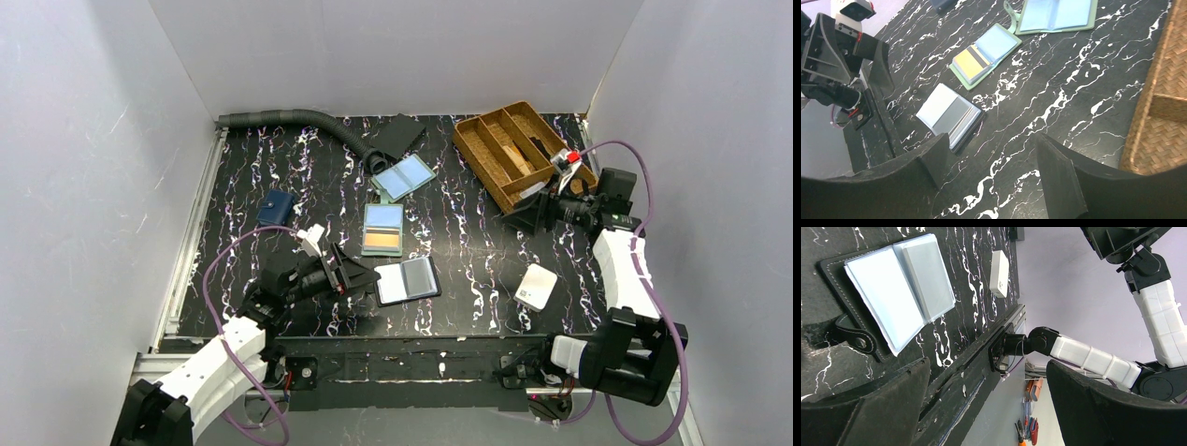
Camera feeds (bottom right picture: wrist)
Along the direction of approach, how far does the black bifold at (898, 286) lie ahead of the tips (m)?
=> 0.092 m forward.
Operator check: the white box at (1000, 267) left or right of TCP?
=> From what I can see, right.
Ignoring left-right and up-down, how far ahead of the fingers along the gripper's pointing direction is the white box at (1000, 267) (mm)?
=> About 357 mm along the axis.
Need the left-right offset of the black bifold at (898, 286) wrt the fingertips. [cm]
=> Looks like 9.4 cm to the left.
